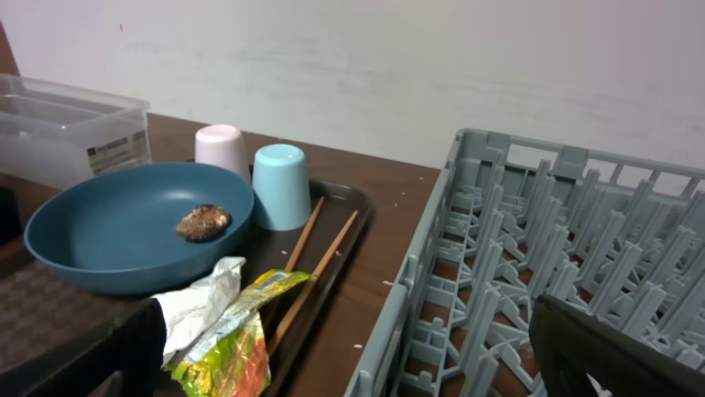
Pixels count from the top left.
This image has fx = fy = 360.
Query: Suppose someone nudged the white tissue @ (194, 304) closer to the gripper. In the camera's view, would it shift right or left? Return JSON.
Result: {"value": "right"}
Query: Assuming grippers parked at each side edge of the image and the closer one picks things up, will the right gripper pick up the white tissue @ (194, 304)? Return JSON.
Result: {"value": "no"}
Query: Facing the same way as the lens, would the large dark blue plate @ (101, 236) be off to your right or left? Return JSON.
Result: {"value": "left"}
